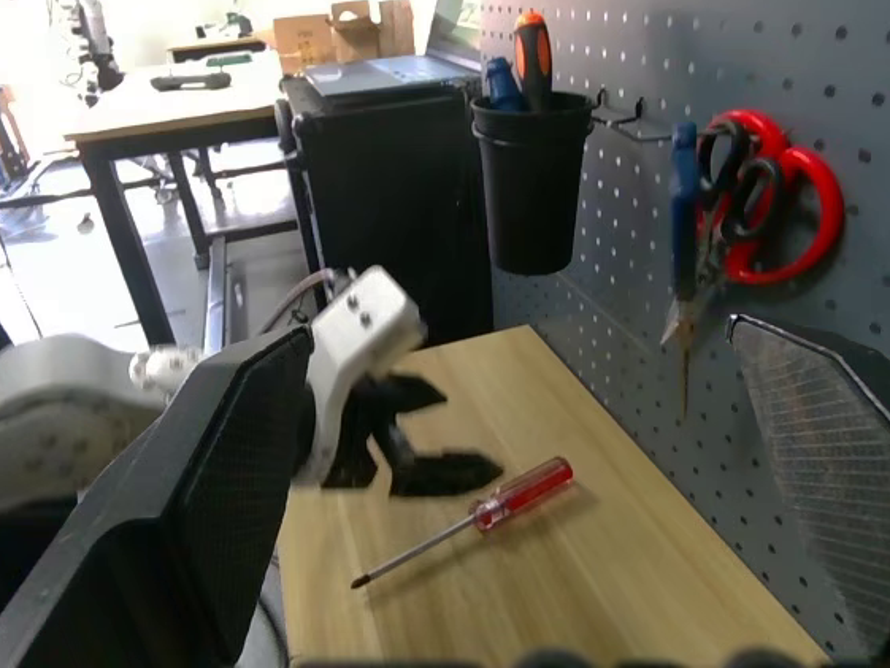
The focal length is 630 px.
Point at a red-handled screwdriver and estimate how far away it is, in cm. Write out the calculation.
Pixel: (530, 489)
Edges: (354, 588), (569, 466)
Span in pixels = √((569 - 354)² + (588 - 466)²) = 247 px
True span ≈ 18.1 cm
Distance = focal length · true span / span in pixels = 630 · 18.1 / 247 = 46.2 cm
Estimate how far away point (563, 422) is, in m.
0.574
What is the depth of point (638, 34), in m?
0.401
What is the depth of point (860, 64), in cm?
26.1
